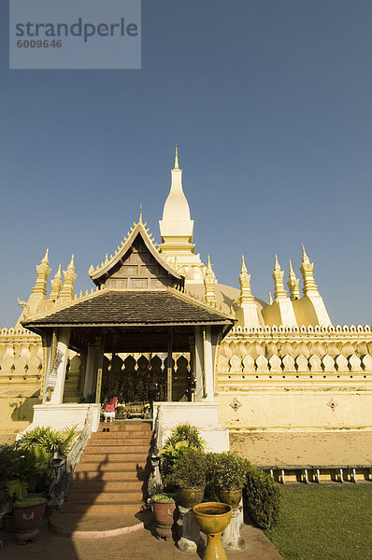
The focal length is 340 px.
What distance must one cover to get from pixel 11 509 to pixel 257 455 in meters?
7.80

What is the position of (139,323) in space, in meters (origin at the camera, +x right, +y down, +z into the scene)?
(-1.53, 1.44, 11.20)

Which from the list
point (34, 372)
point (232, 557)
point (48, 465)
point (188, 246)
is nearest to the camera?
point (232, 557)

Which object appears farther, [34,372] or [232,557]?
[34,372]

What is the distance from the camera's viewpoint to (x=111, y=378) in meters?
14.3

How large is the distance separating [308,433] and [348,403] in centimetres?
235

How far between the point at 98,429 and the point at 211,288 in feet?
46.2

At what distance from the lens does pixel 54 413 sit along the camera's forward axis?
10.7 meters

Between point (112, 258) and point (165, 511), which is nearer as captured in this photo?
point (165, 511)

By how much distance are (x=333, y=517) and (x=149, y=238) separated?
36.0ft

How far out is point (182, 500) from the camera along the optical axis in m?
6.37

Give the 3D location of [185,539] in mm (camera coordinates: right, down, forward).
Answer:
(-8, 4593, 5980)

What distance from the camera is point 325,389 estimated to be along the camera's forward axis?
49.1 feet

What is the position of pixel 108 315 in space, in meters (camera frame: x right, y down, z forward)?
(-2.66, 1.24, 11.71)

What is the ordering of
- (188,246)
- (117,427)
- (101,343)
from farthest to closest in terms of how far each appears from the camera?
(188,246), (101,343), (117,427)

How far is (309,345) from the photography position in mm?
18859

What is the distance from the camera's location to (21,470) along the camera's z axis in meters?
7.34

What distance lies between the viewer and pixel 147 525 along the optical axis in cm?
677

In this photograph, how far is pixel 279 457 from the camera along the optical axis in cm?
1149

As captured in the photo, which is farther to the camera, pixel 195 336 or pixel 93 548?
pixel 195 336

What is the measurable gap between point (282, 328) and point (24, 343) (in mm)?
14429

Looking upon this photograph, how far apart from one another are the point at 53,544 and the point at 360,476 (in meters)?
9.73

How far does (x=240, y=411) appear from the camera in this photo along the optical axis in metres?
14.5
